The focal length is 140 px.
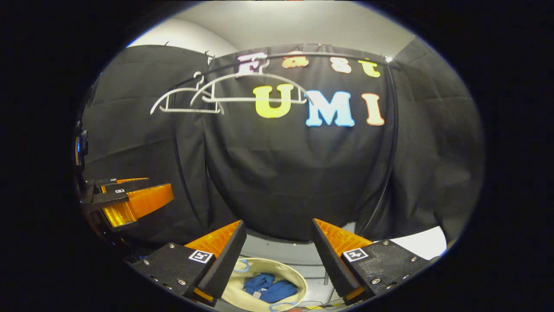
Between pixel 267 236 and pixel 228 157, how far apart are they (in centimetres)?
88.4

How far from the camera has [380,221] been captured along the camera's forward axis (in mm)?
854

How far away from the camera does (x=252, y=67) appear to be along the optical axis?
3.008ft

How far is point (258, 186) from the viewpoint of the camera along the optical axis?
99.5 cm

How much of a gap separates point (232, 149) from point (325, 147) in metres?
0.650

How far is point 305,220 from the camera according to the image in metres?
1.033

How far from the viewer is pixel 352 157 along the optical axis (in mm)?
860

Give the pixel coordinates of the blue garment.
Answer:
[268, 288]

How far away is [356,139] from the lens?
842 mm

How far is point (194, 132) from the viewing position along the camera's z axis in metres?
0.865

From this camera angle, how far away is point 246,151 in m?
0.967

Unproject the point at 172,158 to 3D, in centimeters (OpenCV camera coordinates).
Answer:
(-68.2, -0.4, 71.6)

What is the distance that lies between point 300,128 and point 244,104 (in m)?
0.452

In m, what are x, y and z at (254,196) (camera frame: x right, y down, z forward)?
(-0.181, 0.322, 1.016)

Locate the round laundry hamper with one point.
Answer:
[298,284]

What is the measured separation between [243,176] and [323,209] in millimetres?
686
